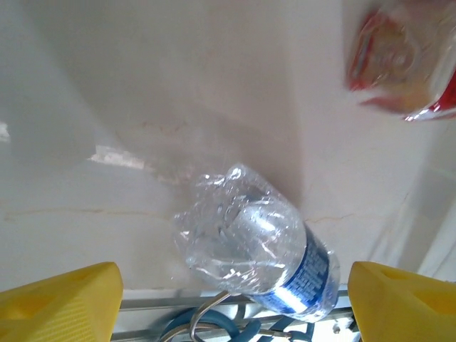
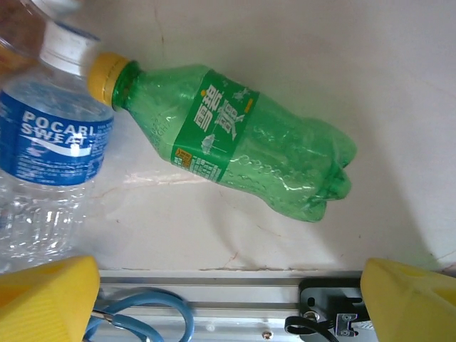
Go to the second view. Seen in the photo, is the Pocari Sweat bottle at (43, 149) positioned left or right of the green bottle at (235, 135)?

left

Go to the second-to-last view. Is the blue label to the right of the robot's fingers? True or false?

true

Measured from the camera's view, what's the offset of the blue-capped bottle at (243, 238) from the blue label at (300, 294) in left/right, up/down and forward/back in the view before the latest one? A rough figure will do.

left: 3 centimeters, up: 3 centimeters and back: 2 centimeters

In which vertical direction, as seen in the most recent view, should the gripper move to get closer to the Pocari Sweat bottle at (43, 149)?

up

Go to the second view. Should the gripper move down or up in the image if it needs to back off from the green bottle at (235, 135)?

down

